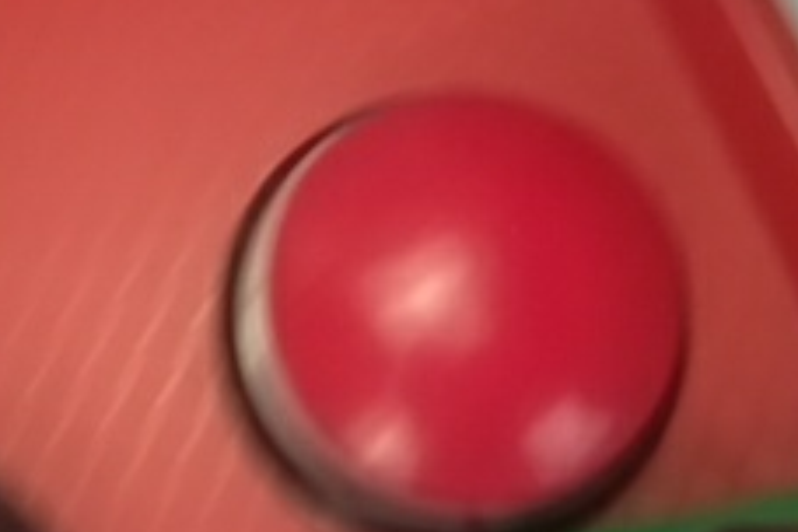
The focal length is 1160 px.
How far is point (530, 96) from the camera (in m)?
0.240
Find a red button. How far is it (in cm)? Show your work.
Location: (453, 292)
Edge pixels: (236, 315), (680, 315)
Span in pixels = 680 - 236 = 444 px
Physical span ~ 7.7 cm
Distance = focal length * physical span / span in pixels = 1160 * 7.7 / 444 = 20.1 cm
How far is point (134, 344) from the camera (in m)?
0.234
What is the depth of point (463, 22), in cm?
24.5
